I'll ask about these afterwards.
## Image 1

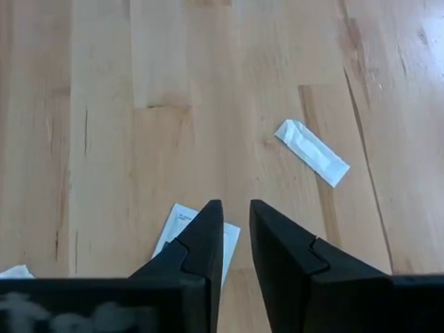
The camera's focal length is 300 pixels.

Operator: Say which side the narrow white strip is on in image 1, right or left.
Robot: right
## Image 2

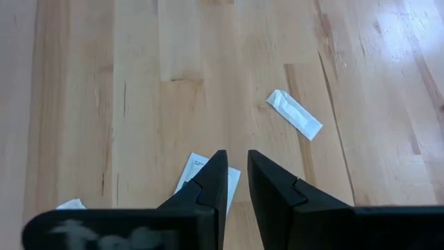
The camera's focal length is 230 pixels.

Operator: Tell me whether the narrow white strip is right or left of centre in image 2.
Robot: right
